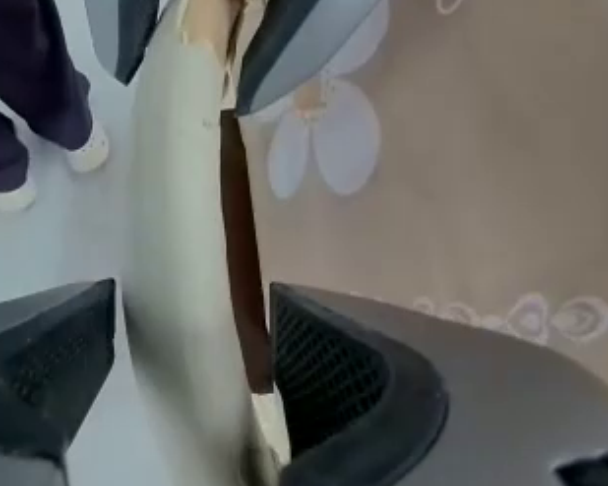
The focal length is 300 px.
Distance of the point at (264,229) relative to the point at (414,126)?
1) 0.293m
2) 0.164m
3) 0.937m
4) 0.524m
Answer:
2)
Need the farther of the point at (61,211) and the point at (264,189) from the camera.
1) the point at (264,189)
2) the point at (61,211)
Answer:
2)
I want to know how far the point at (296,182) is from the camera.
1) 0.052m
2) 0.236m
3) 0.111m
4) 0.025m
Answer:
2)
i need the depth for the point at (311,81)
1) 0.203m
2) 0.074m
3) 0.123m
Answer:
1)
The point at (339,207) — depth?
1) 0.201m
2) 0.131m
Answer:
1)
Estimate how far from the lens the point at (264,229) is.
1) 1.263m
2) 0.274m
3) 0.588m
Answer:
2)
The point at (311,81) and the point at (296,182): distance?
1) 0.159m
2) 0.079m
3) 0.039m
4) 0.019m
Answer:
2)
